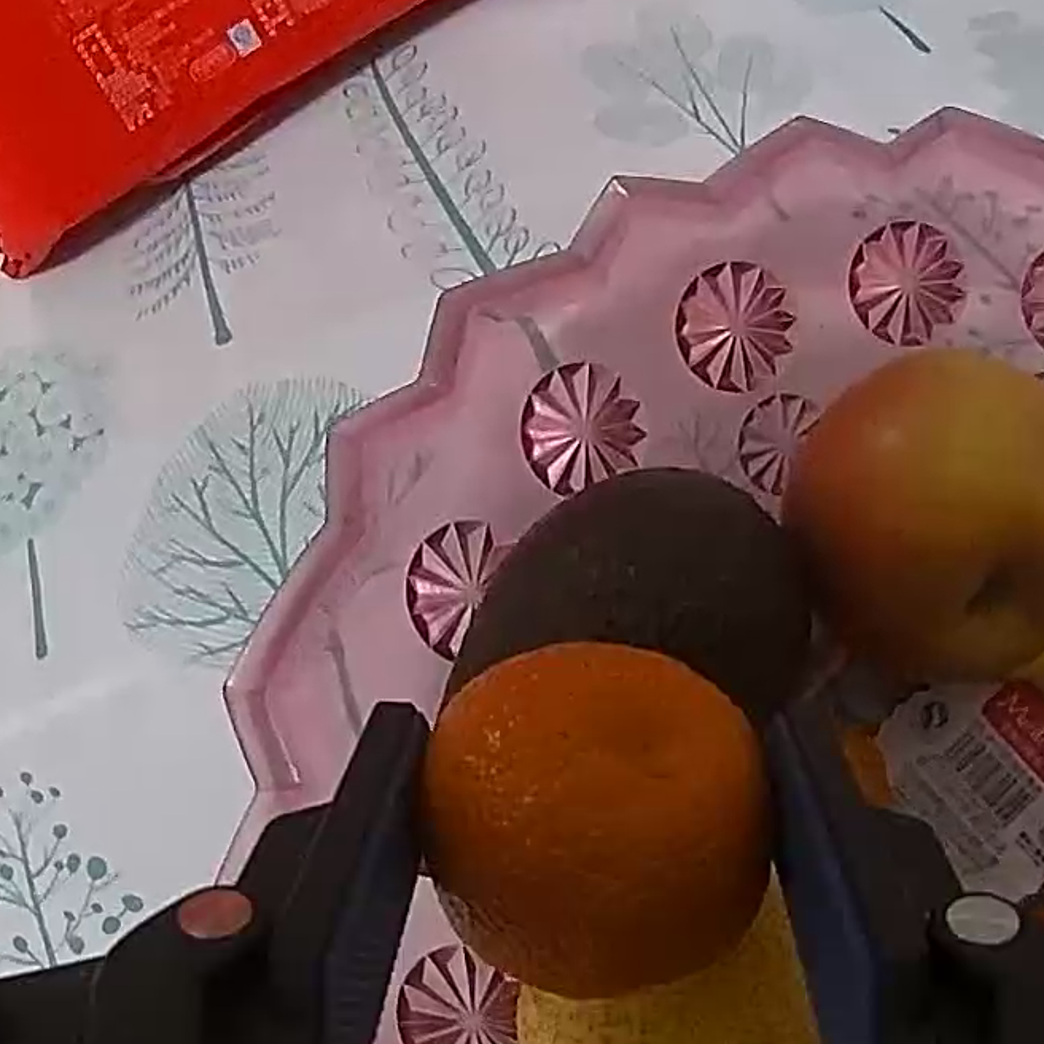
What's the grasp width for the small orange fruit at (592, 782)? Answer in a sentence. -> Measured across, the small orange fruit at (592, 782) comes to 38 millimeters.
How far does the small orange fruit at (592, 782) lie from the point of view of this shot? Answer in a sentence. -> From where the picture was taken, the small orange fruit at (592, 782) is about 100 millimeters away.
